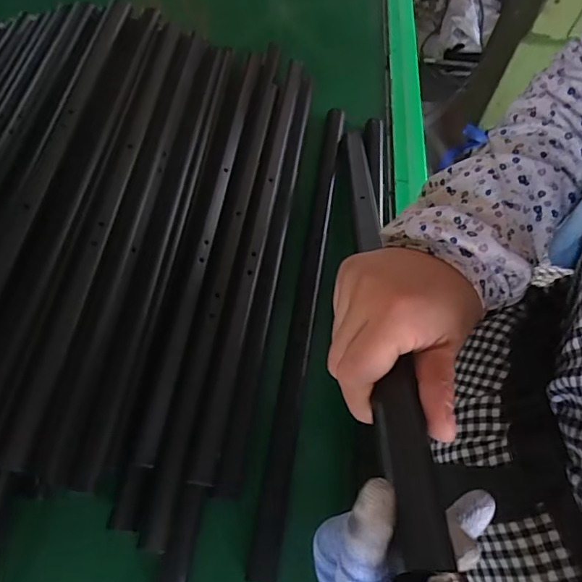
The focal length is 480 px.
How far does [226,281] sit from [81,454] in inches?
7.67

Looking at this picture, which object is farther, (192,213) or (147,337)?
(192,213)

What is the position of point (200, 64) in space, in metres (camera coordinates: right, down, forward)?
(-0.111, -0.279, 0.584)

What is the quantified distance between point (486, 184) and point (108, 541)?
0.379 metres

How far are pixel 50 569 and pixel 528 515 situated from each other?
0.354 meters

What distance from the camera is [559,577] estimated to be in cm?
27.2

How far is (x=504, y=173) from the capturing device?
0.290 m

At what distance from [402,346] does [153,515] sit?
10.36 inches

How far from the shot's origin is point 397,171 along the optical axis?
1.875 ft

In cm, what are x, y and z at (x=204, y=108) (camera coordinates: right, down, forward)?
(-10.2, -21.6, 56.3)

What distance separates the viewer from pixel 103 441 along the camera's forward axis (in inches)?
15.37

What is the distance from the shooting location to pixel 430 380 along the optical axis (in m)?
0.238

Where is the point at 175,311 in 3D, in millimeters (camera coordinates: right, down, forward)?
(-108, 19, 452)

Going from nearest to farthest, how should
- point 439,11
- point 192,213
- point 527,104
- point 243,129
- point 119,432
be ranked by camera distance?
1. point 527,104
2. point 119,432
3. point 192,213
4. point 243,129
5. point 439,11

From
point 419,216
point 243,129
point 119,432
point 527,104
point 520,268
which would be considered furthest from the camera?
point 243,129

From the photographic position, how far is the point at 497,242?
25.5 cm

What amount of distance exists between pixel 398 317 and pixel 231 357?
24.1 cm

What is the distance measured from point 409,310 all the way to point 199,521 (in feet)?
0.877

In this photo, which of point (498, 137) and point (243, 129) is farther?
point (243, 129)

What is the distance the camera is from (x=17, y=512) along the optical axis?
40.0 centimetres

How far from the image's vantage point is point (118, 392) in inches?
16.08

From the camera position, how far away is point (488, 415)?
1.047 feet

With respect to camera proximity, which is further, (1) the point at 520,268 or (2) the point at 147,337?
(2) the point at 147,337
